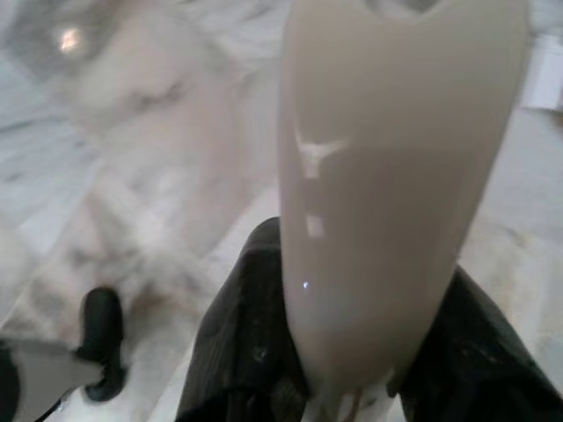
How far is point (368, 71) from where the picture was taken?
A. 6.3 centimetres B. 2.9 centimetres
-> A. 6.3 centimetres
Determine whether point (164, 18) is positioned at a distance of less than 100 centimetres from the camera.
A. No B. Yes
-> B. Yes
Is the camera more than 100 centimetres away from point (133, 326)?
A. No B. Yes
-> A. No
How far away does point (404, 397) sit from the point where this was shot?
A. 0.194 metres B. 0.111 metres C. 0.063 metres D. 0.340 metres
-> C. 0.063 metres
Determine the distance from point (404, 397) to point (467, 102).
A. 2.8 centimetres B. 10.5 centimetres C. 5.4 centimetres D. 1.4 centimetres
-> C. 5.4 centimetres
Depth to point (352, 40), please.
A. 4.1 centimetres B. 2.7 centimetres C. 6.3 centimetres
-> C. 6.3 centimetres
